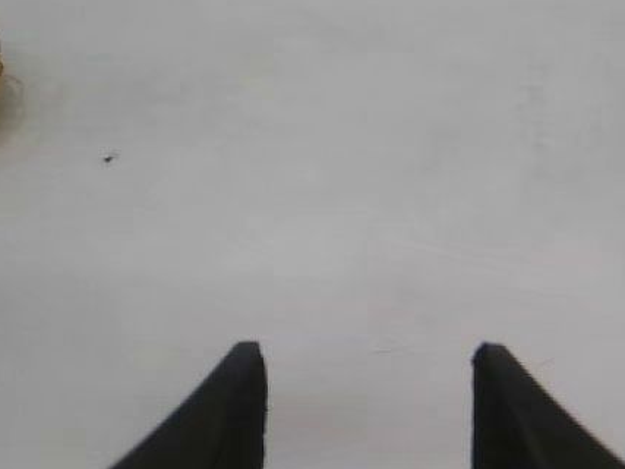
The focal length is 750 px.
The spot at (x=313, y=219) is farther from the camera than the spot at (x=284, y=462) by 8 cm.
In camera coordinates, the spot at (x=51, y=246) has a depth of 42 cm.
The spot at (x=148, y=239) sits 42 cm from the camera.
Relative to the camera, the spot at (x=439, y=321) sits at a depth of 37 cm.
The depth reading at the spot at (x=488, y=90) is 47 cm.
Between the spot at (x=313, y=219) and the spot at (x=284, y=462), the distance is 14 cm.
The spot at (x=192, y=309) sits 39 cm from the camera.
